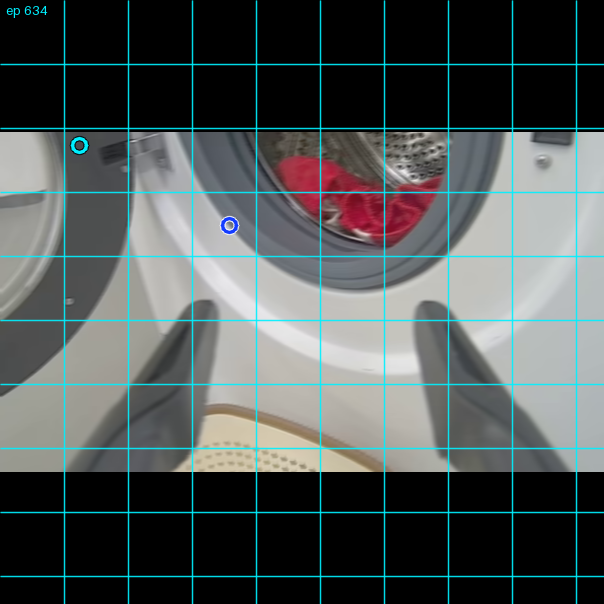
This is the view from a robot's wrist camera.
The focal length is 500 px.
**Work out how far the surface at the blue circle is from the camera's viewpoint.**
48.9 centimeters

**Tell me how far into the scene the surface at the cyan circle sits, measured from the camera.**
45.0 centimeters

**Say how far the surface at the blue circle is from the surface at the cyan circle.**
15.9 centimeters

